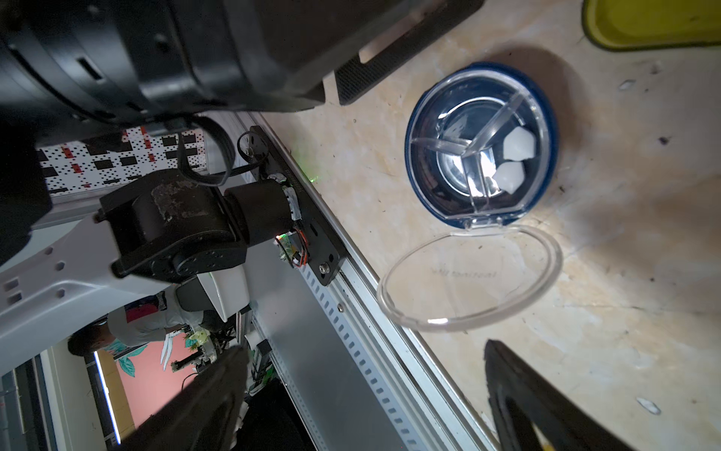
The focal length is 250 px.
The sideways and vertical offset from the gripper's axis to the round navy pillbox located at (480, 144) is 0.05 m right and 0.06 m up.
